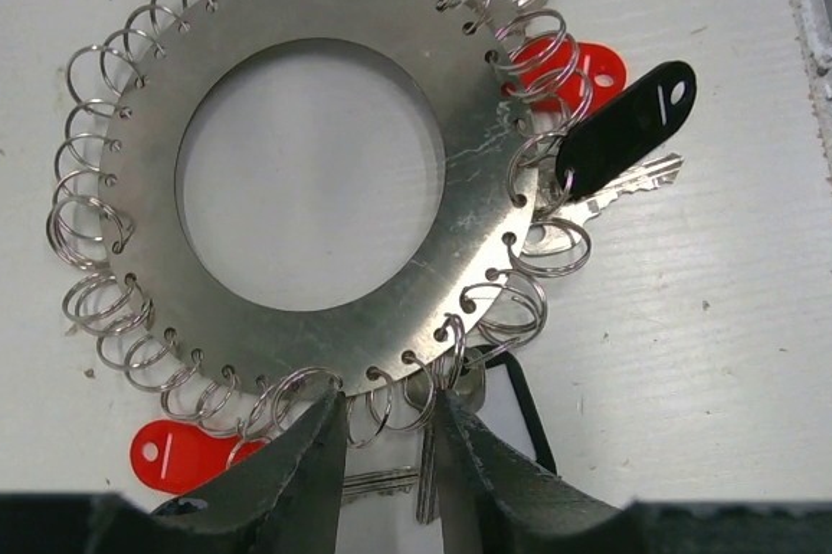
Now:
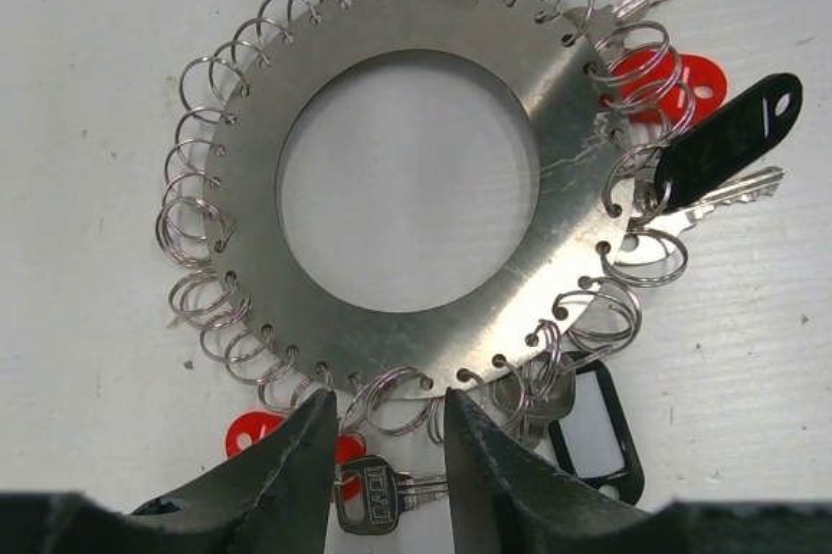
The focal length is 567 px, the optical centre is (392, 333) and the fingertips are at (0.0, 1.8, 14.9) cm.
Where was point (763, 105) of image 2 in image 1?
[659, 93]
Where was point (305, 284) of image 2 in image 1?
[209, 284]
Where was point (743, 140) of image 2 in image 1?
[642, 128]
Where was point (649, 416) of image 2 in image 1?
[560, 407]
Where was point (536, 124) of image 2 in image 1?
[440, 114]
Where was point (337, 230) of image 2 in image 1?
[241, 228]
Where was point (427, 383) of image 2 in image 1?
[337, 383]
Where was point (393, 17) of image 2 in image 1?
[293, 5]
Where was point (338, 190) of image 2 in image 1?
[241, 186]
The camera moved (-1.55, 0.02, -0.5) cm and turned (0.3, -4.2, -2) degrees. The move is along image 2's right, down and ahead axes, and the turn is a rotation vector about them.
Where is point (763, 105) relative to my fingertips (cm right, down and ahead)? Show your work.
In image 1: (659, 93)
Lens distortion: small
Corrected for the turn = (659, 93) rotated by (-0.3, 4.2, 2) degrees = (720, 98)
Parallax in x = 720 - 763 = -43 px
Pixels from centre = 720 - 392 = 328 px
Depth = (focal length * move right - pixels from centre * move ahead) / parallax = (567 * (-1.55) - 328 * (-0.5)) / (-43) = (-878.85 - (-164)) / (-43) = -714.85 / (-43) = 16.6 cm
Right of the camera: about 11.1 cm
Down from the camera: about -6.8 cm
From the fingertips = (right, down, depth) - fingertips = (11.1, -6.8, 16.6) - (0.0, 1.8, 14.9) = (11.1, -8.6, 1.7) cm
Between the fingers? no
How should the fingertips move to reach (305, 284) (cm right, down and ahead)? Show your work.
In image 1: (209, 284)
Lens distortion: small
Corrected for the turn = (209, 284) rotated by (-0.3, 4.2, 2) degrees = (256, 282)
Parallax in x = 256 - 305 = -49 px
Pixels from centre = 256 - 392 = -136 px
Depth = (focal length * move right - pixels from centre * move ahead) / parallax = (567 * (-1.55) - (-136) * (-0.5)) / (-49) = (-878.85 - 68) / (-49) = -946.85 / (-49) = 19.3 cm
Right of the camera = (x - centre x) * depth / focal length = (305 - 392) * 19.3 / 567 = -3.0 cm
Down from the camera = (y - centre y) * depth / focal length = (284 - 333) * 19.3 / 567 = -1.7 cm
From the fingertips = (right, down, depth) - fingertips = (-3.0, -1.7, 19.3) - (0.0, 1.8, 14.9) = (-3.0, -3.5, 4.4) cm
Between the fingers? no
